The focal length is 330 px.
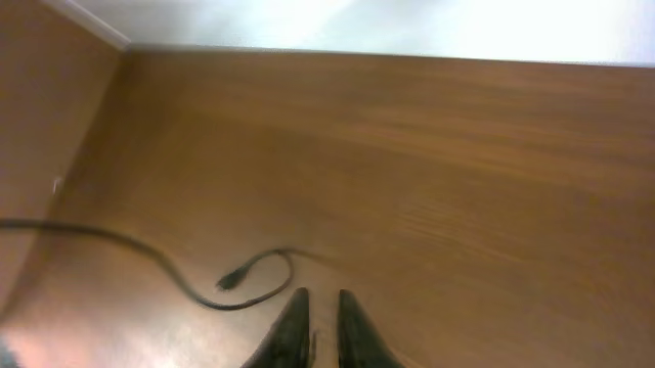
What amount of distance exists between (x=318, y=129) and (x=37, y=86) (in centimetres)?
76.0

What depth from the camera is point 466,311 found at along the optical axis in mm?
367

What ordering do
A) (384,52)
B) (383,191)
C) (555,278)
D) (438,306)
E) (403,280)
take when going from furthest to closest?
(384,52)
(383,191)
(403,280)
(438,306)
(555,278)

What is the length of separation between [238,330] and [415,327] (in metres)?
0.264

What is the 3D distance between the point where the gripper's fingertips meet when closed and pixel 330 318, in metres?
0.371

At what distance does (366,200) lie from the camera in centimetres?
46.2

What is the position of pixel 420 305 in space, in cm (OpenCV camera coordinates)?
(11.3, 14.4, 39.1)

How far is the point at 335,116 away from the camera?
1.740 feet

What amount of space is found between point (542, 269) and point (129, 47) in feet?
3.517

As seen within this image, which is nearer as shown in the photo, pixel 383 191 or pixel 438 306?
pixel 438 306

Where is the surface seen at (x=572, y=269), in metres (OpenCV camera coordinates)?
(0.253, 0.088, 0.335)

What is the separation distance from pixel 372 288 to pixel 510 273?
0.160m

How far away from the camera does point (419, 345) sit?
1.242 ft

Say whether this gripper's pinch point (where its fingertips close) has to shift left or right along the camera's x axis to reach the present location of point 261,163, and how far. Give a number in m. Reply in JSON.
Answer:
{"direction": "left", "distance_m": 0.108}

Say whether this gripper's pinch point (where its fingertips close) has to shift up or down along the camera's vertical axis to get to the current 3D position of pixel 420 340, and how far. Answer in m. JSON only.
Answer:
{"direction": "down", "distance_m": 0.147}

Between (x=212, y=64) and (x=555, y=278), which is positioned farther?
(x=212, y=64)

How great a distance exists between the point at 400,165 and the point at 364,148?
0.062 meters

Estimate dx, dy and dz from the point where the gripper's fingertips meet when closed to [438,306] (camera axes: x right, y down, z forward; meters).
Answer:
(0.132, 0.107, 0.287)

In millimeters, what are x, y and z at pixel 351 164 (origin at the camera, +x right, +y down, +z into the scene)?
(40, -28, 491)

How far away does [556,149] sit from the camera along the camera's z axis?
1.223 feet

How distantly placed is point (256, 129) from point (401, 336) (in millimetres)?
412

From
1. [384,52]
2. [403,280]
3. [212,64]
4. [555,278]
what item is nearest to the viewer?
[555,278]

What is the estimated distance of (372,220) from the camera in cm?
45.0

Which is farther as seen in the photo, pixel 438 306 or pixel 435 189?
pixel 435 189

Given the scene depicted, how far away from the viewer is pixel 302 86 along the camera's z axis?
58.1cm

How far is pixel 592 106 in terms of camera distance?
36.9 cm

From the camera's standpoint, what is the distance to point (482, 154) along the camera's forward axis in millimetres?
409
